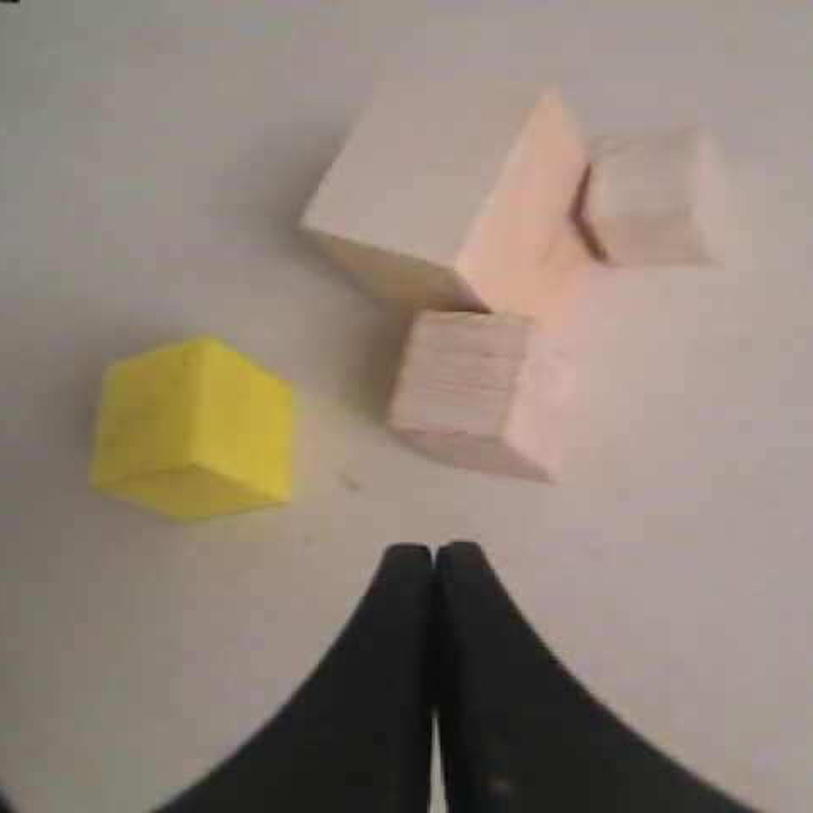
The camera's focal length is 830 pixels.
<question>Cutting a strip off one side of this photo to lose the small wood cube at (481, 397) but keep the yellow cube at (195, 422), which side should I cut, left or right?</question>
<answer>right</answer>
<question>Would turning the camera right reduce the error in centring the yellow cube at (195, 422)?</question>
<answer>no</answer>
